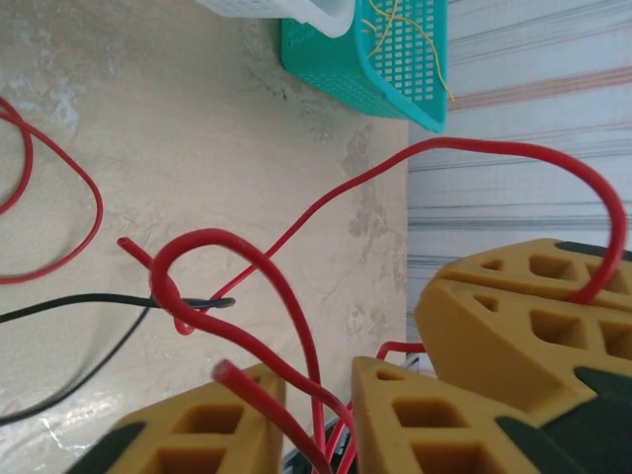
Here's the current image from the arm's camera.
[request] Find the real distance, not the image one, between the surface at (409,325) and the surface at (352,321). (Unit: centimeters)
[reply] 28 cm
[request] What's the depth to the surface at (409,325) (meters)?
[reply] 0.76 m
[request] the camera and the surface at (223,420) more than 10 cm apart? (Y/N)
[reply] N
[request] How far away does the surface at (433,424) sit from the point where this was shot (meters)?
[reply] 0.07 m
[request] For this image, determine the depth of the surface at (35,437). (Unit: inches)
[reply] 8 in
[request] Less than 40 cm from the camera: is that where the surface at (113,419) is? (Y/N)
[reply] Y
